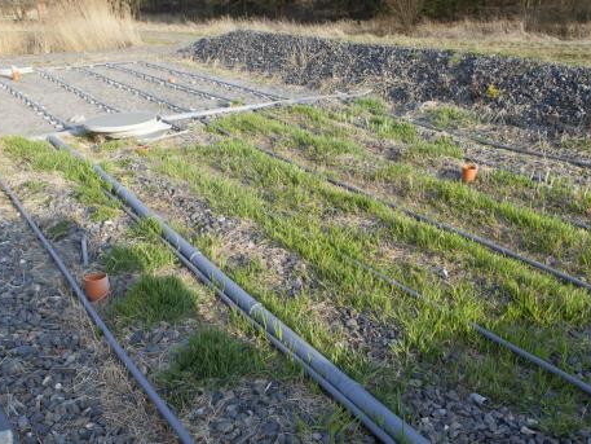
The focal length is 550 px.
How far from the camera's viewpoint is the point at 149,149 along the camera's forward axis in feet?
23.8

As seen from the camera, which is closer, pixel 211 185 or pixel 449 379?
pixel 449 379

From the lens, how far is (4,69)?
46.8 ft

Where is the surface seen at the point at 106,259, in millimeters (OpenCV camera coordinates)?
(-1519, 302, 4446)

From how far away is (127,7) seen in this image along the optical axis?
63.6ft

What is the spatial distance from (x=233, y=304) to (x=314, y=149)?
11.9 ft

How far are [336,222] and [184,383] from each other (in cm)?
238

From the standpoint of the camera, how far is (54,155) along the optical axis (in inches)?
265

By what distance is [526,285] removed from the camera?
387 cm

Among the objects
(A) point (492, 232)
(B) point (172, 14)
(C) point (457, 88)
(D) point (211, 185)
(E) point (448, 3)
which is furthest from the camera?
(B) point (172, 14)

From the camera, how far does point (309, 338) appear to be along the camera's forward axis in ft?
11.1

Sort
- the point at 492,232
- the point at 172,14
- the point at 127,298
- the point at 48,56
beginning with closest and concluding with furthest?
the point at 127,298
the point at 492,232
the point at 48,56
the point at 172,14

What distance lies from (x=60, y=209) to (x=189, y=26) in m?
25.2

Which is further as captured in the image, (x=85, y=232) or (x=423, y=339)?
(x=85, y=232)

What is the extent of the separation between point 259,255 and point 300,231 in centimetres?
50

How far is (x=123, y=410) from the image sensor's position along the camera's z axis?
9.58 feet

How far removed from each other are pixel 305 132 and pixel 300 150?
1.89 feet

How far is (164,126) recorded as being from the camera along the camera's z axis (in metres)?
7.96

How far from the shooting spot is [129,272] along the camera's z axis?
4267 millimetres

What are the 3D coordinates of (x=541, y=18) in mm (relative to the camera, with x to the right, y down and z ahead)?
(8534, -7049, 18706)

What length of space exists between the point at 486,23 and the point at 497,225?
15764 mm

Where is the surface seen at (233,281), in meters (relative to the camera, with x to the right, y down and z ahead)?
(-0.45, 0.44, 4.02)

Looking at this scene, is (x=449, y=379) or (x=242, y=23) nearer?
(x=449, y=379)
